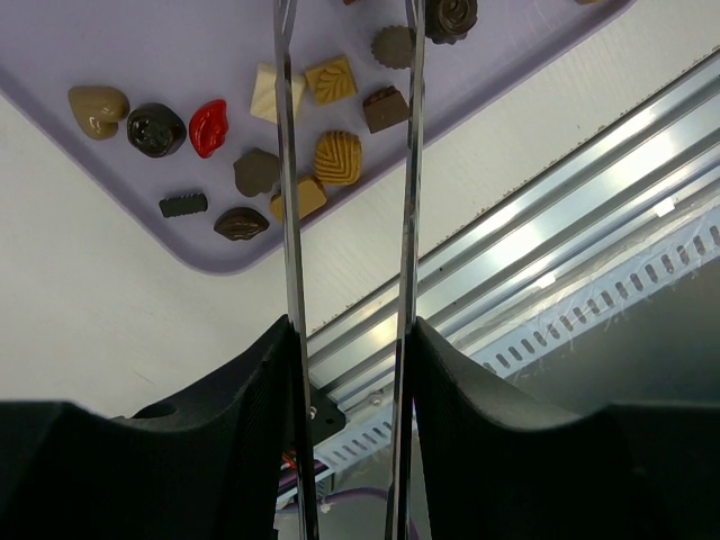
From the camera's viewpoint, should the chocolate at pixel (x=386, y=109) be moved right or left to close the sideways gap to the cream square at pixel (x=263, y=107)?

left

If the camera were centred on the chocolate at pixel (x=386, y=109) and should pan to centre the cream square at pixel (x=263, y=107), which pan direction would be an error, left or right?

right

